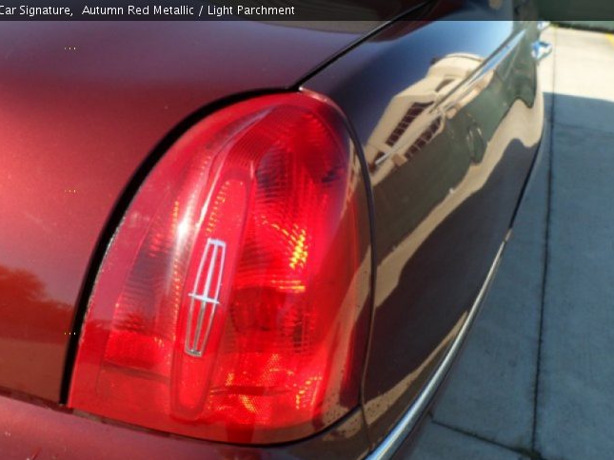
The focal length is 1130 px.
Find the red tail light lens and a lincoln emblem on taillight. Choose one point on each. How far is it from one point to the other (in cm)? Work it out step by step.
Red tail light lens: pixel (235, 281), depth: about 119.3 cm
Lincoln emblem on taillight: pixel (205, 297), depth: about 119.1 cm
Gap in the image plane: about 3.6 cm
Depth gap = 119.3 - 119.1 = 0.2 cm
Straight-line distance = sqrt(gap in the image plane^2 + depth gap^2) = sqrt(3.6^2 + 0.2^2) = 3.6 cm
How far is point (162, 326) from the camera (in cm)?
120.1
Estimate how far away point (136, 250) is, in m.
1.195
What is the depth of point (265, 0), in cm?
142.9
